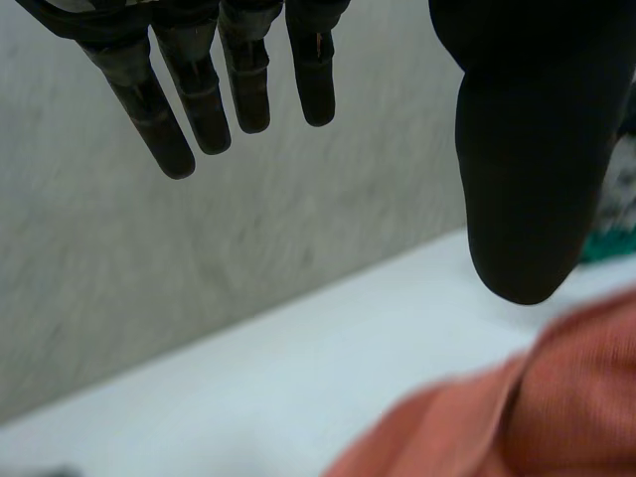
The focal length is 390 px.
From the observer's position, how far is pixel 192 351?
24.69 inches

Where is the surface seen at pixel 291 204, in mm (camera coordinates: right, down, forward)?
(-52, -71, 738)

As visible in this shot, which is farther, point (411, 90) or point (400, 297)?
point (411, 90)

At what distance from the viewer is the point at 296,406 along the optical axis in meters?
0.394

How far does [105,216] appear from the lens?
1.925 feet

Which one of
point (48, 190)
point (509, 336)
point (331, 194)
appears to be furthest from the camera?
point (331, 194)

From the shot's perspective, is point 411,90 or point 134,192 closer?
point 134,192

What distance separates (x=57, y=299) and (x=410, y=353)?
0.499m

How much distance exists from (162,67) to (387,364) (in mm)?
556

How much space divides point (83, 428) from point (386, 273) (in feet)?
1.761

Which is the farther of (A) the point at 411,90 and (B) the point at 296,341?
(A) the point at 411,90

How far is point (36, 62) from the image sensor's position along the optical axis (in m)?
0.537

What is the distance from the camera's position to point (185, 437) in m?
0.390

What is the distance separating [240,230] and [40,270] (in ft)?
0.988

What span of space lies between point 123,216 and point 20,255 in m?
0.142

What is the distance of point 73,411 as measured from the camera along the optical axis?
520mm

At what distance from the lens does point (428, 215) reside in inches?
35.86

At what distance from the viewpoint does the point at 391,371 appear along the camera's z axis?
16.31 inches

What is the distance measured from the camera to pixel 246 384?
0.467 metres

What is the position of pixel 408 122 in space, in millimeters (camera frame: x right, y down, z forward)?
(201, -267, 871)

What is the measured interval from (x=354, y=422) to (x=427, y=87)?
78.4 cm

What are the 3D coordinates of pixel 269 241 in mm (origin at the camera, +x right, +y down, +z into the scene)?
(-90, 0, 719)

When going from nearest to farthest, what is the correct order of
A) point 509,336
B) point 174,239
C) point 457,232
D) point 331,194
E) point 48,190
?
point 509,336
point 48,190
point 174,239
point 331,194
point 457,232
